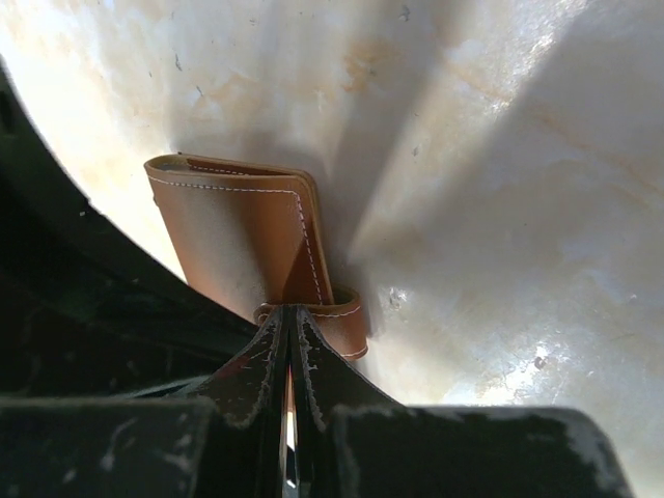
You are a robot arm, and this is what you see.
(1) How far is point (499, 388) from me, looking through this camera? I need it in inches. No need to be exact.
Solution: about 5 inches
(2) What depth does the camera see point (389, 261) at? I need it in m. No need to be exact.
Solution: about 0.13 metres
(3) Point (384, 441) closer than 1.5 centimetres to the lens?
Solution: no
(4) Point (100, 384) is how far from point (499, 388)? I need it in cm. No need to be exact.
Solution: about 11 centimetres
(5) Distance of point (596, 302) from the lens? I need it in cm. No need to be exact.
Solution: about 10 centimetres
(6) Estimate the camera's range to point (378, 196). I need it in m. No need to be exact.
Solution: about 0.12 metres
